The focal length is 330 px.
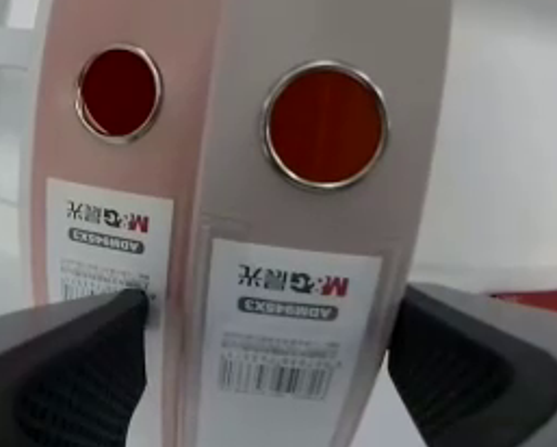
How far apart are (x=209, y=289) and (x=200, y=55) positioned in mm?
63

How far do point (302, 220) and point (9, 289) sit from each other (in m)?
0.379

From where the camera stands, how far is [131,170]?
90 millimetres

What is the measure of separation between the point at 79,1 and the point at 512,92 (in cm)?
45.5

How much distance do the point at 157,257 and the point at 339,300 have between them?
2.45 inches

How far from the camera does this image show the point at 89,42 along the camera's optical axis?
7.8 centimetres

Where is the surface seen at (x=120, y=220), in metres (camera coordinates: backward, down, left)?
(-0.094, 0.001, 0.048)

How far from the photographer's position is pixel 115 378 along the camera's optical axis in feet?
0.246

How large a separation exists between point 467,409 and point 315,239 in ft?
0.159

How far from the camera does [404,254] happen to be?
7.7cm

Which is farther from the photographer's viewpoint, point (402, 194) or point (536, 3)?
point (536, 3)

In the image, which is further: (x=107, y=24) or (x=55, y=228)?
(x=55, y=228)

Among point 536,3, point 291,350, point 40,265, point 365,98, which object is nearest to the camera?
point 365,98

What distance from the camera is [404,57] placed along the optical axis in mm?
62

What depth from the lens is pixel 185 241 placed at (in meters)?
0.098

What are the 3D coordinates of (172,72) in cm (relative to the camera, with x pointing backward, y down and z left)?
(-8.2, -4.1, 3.0)

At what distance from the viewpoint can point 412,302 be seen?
0.078m

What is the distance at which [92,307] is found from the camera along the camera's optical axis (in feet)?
0.243

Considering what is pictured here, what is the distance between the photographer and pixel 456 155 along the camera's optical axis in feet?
1.183

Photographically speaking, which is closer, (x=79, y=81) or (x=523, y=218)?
(x=79, y=81)

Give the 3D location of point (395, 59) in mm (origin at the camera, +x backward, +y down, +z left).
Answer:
(-62, -34, -26)

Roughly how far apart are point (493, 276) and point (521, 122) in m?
0.205

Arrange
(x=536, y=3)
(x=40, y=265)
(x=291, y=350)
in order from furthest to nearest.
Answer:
(x=536, y=3) > (x=40, y=265) > (x=291, y=350)
